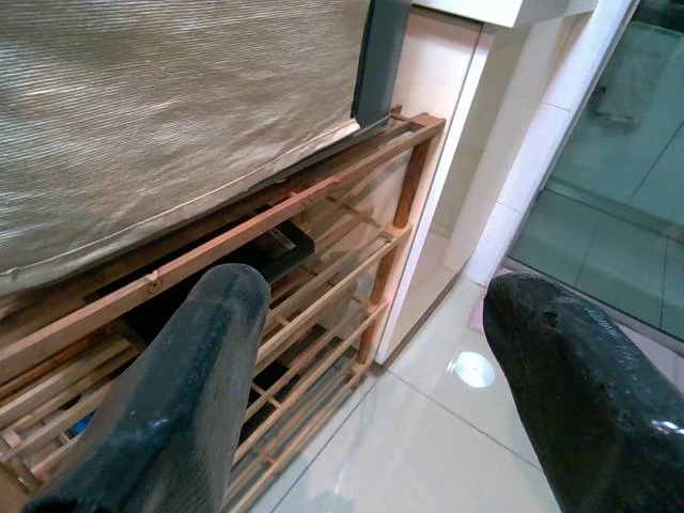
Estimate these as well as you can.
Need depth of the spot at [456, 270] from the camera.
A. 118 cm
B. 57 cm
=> A
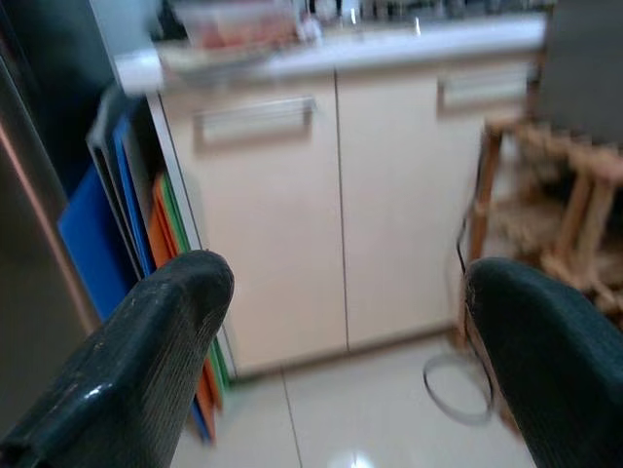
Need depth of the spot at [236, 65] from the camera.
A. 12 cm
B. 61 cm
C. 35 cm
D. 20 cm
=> B
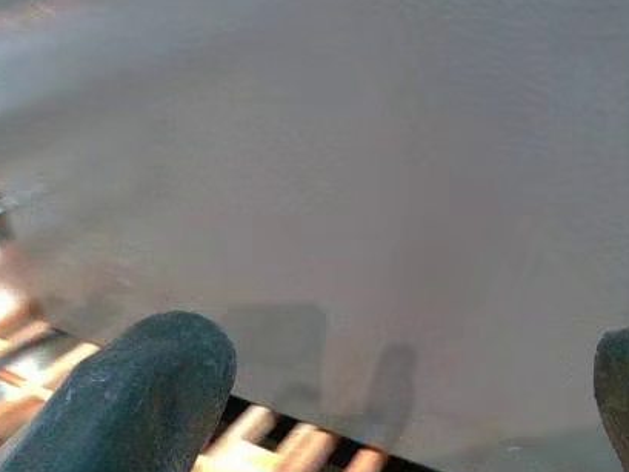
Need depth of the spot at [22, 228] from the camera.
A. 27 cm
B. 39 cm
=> B
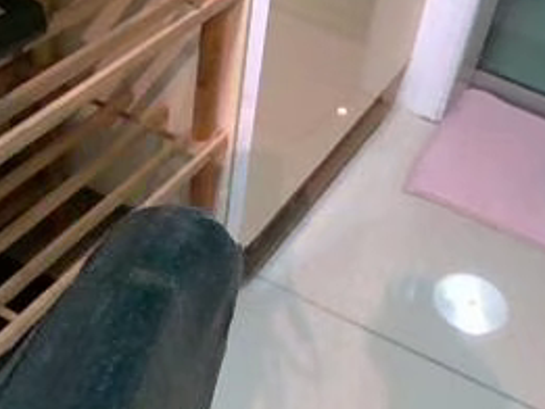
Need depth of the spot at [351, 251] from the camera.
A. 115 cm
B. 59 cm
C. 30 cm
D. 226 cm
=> A
